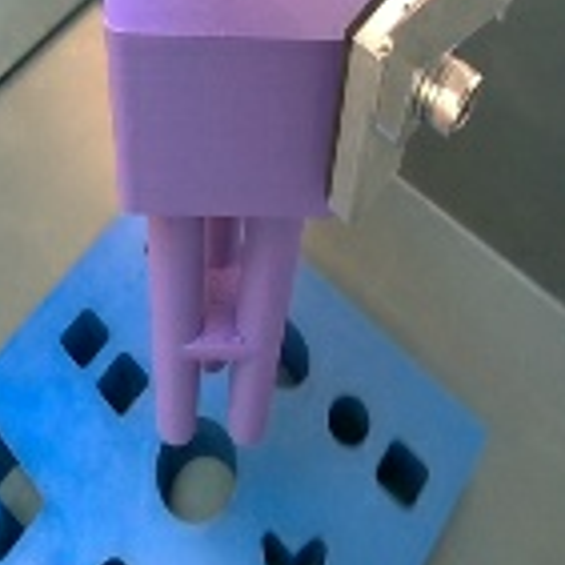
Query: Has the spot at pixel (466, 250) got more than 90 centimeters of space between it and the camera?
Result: No
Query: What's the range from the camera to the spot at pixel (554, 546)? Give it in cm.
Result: Approximately 37.0 centimeters
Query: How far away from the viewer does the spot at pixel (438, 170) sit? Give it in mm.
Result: Approximately 445 millimeters
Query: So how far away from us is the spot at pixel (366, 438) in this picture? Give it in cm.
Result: Approximately 33.9 centimeters
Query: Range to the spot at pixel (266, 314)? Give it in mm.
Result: Approximately 178 millimeters
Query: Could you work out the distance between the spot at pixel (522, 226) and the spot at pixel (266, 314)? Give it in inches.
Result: Approximately 11.6 inches
